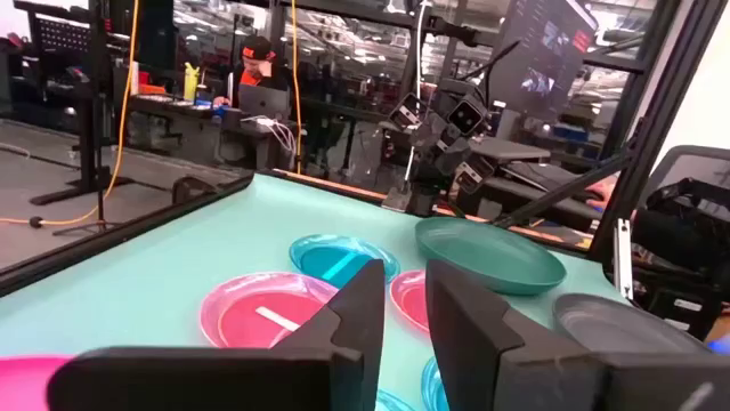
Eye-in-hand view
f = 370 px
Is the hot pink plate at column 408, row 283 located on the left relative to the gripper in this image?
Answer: no
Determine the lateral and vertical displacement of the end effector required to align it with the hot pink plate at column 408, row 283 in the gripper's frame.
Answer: right: 4.1 centimetres, down: 19.7 centimetres
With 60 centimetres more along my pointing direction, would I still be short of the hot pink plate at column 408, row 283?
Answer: no
